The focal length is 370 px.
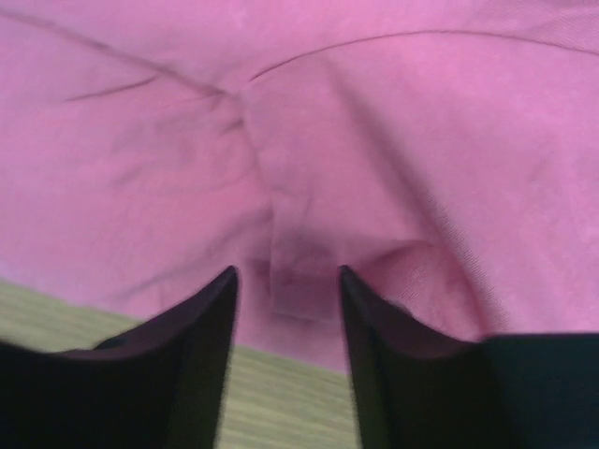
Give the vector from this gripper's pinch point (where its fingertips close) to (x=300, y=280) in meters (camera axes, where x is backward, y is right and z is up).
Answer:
(-0.020, 0.006, -0.005)

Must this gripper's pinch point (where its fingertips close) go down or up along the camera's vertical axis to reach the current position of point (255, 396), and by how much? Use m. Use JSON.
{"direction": "down", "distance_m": 0.071}

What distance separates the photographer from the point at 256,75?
143mm

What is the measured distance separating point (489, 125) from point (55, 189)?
0.615ft

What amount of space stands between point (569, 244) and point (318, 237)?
0.110m

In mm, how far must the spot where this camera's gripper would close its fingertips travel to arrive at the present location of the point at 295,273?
20

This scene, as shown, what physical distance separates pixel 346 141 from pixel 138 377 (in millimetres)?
115

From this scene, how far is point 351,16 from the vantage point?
13.3cm

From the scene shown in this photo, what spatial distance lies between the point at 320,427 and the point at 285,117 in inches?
6.43

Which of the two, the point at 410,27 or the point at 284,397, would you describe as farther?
the point at 284,397

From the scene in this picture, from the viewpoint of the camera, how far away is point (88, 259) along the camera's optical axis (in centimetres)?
17.4

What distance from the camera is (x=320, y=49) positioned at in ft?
0.450

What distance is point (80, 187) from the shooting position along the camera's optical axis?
0.532 ft

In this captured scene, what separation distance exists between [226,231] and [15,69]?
107 millimetres

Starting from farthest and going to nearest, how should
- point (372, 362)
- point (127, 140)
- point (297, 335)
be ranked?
point (297, 335), point (127, 140), point (372, 362)

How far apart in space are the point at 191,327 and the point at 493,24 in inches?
5.68

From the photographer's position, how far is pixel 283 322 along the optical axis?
0.588ft

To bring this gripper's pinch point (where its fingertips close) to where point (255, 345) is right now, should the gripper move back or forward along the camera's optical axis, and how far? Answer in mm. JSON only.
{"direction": "forward", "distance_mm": 36}

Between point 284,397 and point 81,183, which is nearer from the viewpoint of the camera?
point 81,183

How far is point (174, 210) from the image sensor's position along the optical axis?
16.3 centimetres

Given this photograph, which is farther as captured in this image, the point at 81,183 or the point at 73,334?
the point at 73,334

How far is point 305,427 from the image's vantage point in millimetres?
201

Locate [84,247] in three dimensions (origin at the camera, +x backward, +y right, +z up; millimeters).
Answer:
(-172, -103, -10)

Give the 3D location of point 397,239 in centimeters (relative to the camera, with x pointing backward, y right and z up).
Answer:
(-16.2, 4.2, -0.6)

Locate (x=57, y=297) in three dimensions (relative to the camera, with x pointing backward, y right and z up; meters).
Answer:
(-0.183, -0.123, -0.036)

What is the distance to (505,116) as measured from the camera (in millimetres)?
143

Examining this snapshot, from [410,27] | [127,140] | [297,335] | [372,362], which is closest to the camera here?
[372,362]
